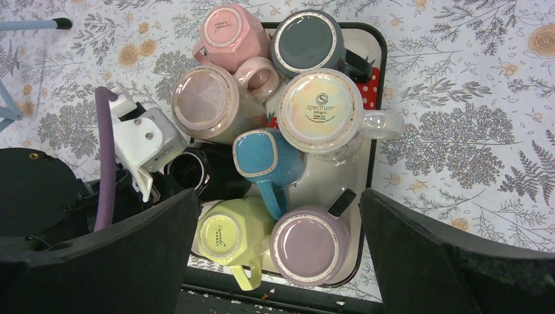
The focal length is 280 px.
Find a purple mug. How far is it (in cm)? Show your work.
Location: (311, 233)
Edges: (272, 229), (349, 240)
Size in pixels = √((349 − 272)² + (240 − 229)²) = 78 px
True size ≈ 8.3 cm
Depth = focal length × true size / size in pixels = 280 × 8.3 / 78 = 29.8 cm
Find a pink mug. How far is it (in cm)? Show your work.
Location: (233, 40)
Edges: (200, 28), (269, 50)
Size in pixels = √((269 − 200)² + (50 − 28)²) = 72 px
True size ≈ 8.3 cm
Depth = focal length × true size / size in pixels = 280 × 8.3 / 72 = 32.3 cm
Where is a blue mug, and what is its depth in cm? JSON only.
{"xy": [270, 163], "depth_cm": 30.2}
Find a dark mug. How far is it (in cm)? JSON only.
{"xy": [203, 170], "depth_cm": 31.1}
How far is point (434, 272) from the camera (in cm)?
7.8
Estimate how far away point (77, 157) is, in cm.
49.9
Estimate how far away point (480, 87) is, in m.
0.35
